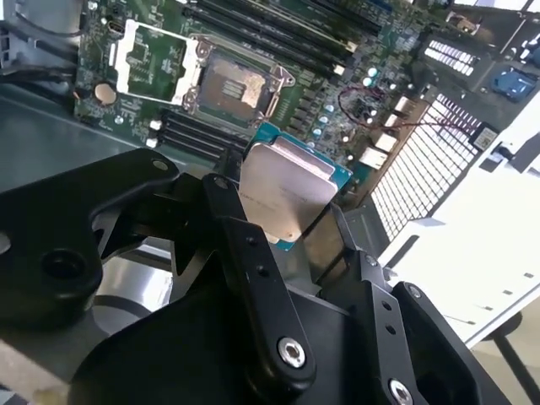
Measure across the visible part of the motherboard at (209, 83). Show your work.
Real size ≈ 32.2 cm
Endpoints: (76, 83), (415, 83)
Size in pixels = 415 - 76 = 339 px
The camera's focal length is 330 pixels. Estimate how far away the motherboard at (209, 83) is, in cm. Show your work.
Depth = focal length · real size / size in pixels = 330 · 32.2 / 339 = 31.3 cm
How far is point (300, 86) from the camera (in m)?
0.315
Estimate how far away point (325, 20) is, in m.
0.283
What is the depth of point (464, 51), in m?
0.233
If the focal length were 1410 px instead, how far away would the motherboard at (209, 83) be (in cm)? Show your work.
Depth = focal length · real size / size in pixels = 1410 · 32.2 / 339 = 133.9 cm
